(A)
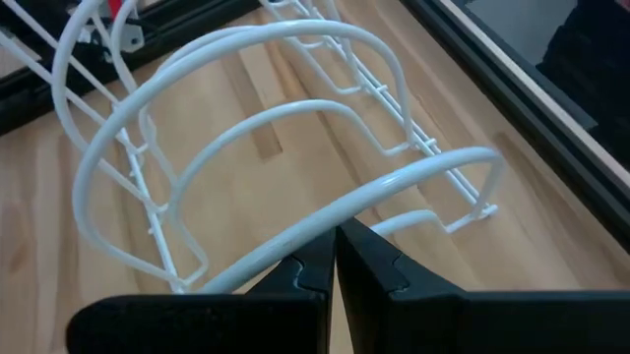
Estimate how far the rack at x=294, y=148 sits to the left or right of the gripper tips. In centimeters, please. left: 2.7
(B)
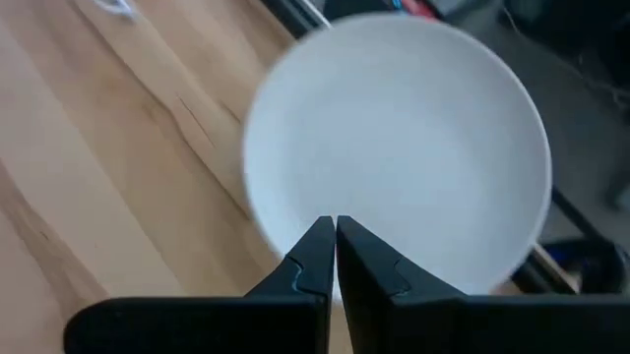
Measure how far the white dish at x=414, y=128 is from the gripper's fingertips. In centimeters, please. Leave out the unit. 15.1
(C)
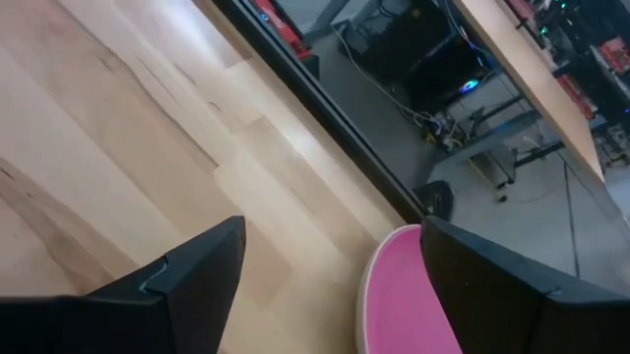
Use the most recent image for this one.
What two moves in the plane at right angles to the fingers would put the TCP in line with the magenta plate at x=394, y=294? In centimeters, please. right: 6.0 and down: 13.8
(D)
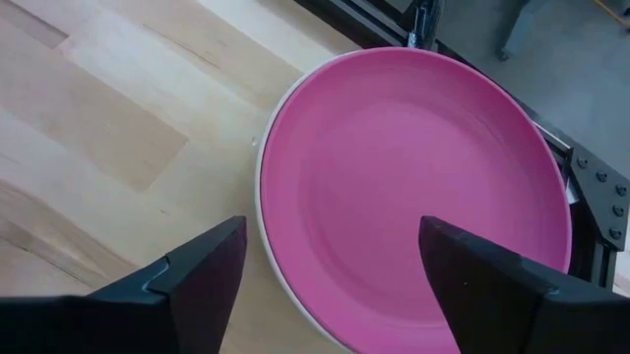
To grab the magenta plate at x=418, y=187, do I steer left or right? right
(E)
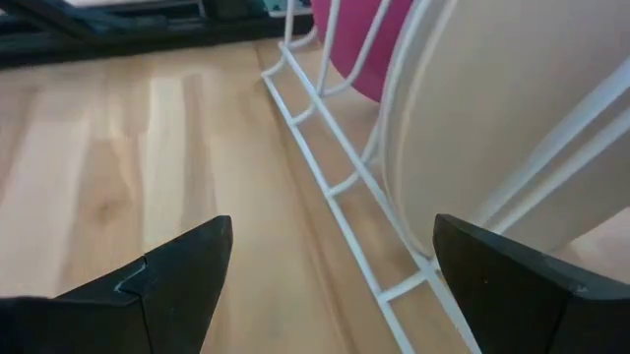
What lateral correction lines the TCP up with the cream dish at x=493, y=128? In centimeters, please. right: 5.2
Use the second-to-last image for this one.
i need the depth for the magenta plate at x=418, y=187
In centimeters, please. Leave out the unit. 21.4
